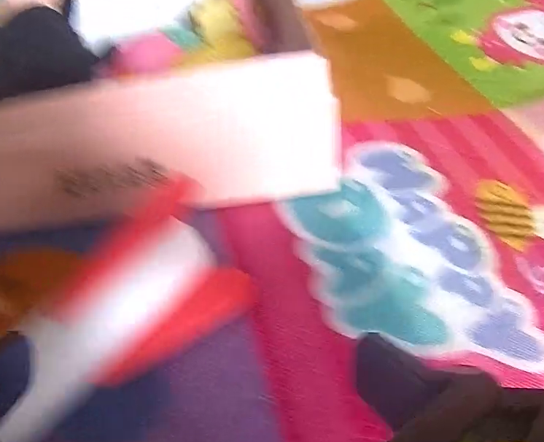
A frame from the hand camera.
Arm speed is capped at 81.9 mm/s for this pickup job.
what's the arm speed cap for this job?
81.9 mm/s
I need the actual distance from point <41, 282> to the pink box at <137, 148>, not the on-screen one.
About 2.9 in.
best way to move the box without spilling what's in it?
Keep it level and move slowly.
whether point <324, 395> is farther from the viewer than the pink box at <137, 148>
No.
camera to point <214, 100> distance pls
About 8.5 in.
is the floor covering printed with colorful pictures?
Yes, it has cartoon-style prints.
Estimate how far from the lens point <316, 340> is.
About 7.6 in.
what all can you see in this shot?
A pale box with colorful items in it, a blurry red and white object, a colorful printed mat, and dark gripper parts at the edge.
